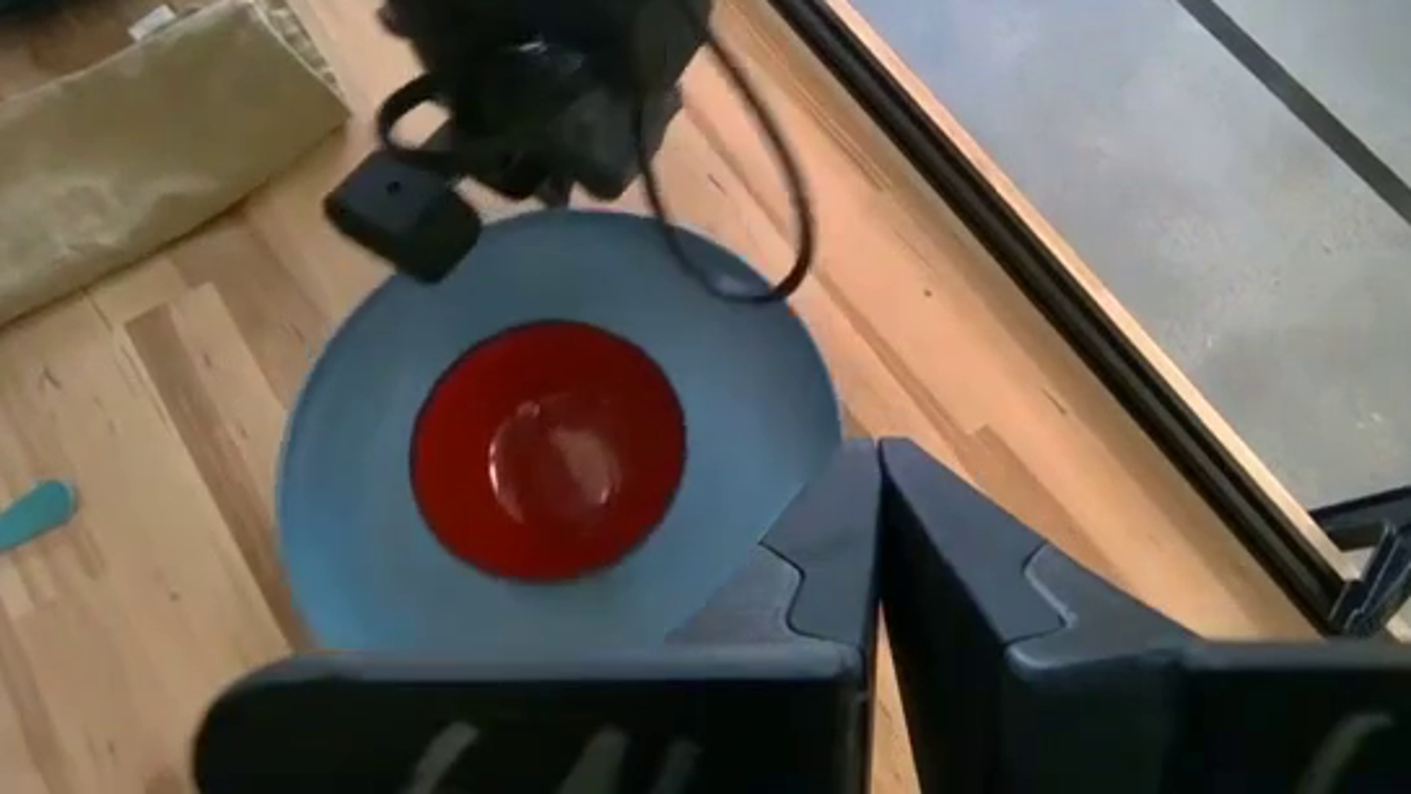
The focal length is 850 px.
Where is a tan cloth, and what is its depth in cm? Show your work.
Position in the image: (105, 159)
Endpoints: (82, 73), (160, 242)
Size in pixels = √((160 − 82)² + (242 − 73)²) = 186 px
Real size ≈ 10.6 cm
Distance from the camera = focal length × real size ÷ size in pixels = 850 × 10.6 ÷ 186 = 48.4 cm
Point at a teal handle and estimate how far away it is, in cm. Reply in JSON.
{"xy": [42, 509], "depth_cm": 39.4}
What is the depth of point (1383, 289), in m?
1.67
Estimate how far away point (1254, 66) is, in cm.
188.5
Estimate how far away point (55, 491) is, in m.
0.40
